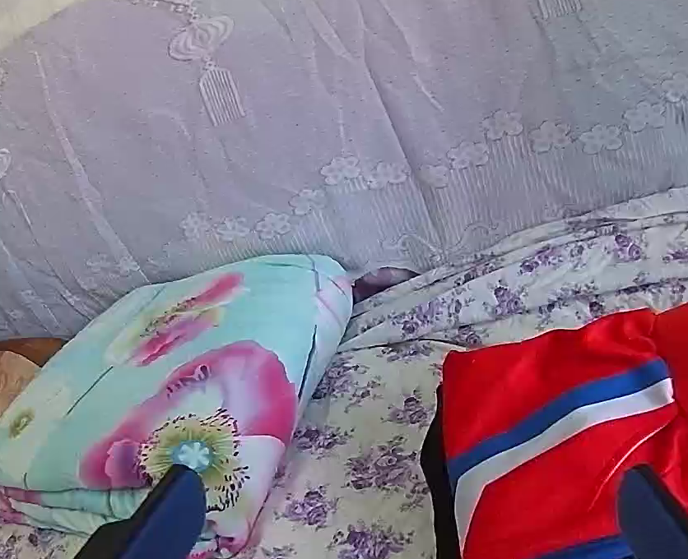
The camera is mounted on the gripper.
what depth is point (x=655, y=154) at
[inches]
20.2
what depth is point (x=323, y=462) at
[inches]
19.3
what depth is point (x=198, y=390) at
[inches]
18.1
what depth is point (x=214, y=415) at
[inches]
16.9
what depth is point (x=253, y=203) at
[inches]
27.4
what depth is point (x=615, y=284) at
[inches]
19.9
